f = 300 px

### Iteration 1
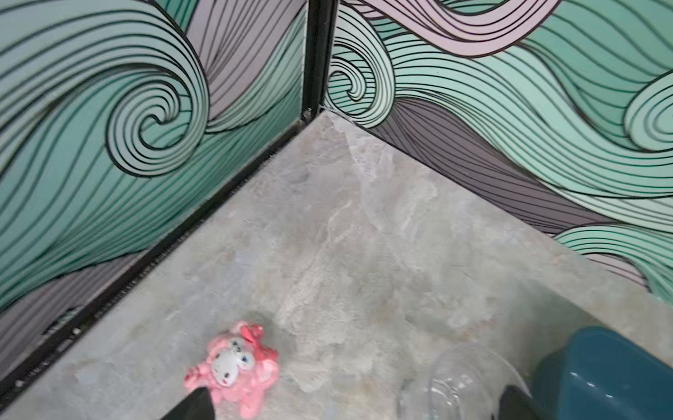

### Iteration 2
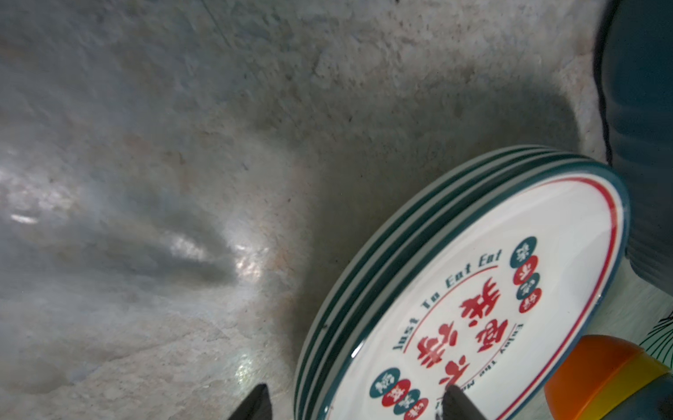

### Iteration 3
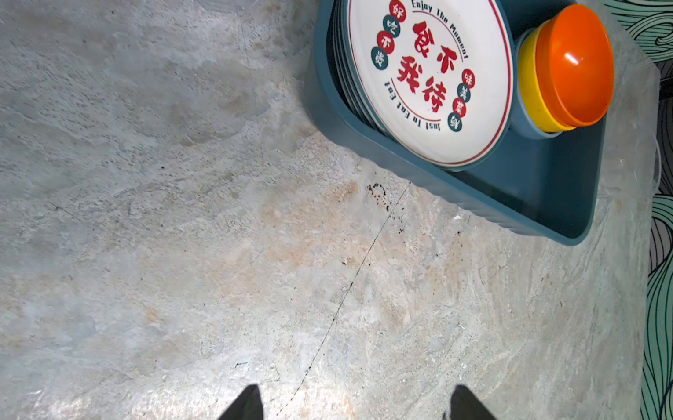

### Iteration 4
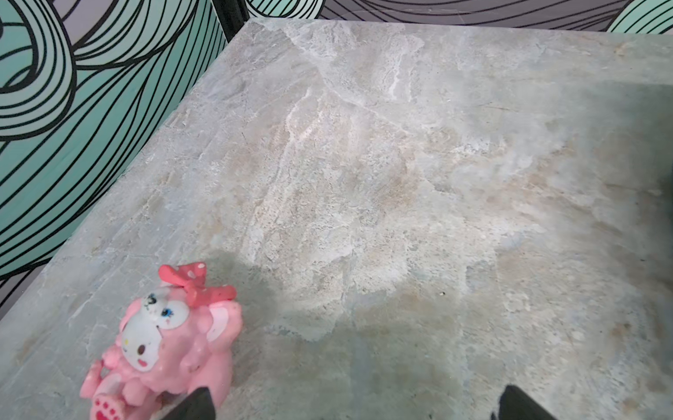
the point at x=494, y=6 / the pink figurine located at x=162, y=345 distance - 42.7 cm
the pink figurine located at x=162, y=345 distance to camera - 12.5 cm
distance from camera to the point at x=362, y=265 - 17.9 cm
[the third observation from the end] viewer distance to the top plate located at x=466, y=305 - 14.5 cm
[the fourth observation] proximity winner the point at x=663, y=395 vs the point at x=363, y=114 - The point at x=663, y=395
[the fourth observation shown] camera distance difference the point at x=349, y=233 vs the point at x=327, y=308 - 2.8 cm
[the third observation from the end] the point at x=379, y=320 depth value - 9.0 cm
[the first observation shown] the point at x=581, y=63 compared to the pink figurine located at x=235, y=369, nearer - The pink figurine located at x=235, y=369
